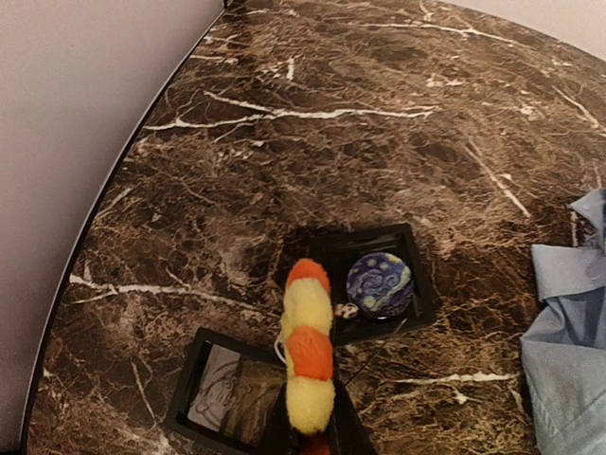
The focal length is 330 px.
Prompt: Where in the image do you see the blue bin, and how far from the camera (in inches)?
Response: I don't see the blue bin anywhere in the frame.

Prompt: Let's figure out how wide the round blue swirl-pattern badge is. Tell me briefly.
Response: It measures about 1.7 in.

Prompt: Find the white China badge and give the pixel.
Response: I can't answer that: there isn't a white China badge in the photo.

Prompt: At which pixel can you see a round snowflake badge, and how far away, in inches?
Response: I'd need a view that shows the round snowflake badge, and this one doesn't.

